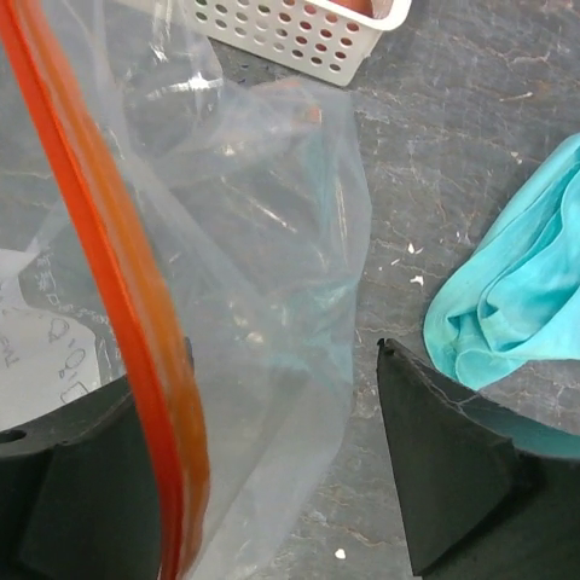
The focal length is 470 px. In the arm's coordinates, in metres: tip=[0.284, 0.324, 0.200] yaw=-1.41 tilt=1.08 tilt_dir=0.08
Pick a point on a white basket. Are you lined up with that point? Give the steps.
White basket: pixel (320, 39)
Spot straight below the gripper: (244, 364)
Offset right in the picture ≈ 0.045 m
Offset up in the picture ≈ 0.220 m
Picture right, in the arm's axes = (cos(yaw), sin(yaw)) = (cos(-1.41), sin(-1.41)) = (0.160, -0.987)
Picture up, in the arm's axes = (-sin(yaw), cos(yaw)) = (0.987, 0.160)
Move = offset right × picture right + offset up × picture up = 0.045 × (0.160, -0.987) + 0.220 × (0.987, 0.160) = (0.224, -0.009) m
Target = tip + move = (0.284, 0.324) + (0.224, -0.009) = (0.508, 0.315) m
Distance to move = √(0.224² + (-0.009)²) = 0.224 m
Lined up (within 0.02 m)? 0.224 ≥ 0.02, so no
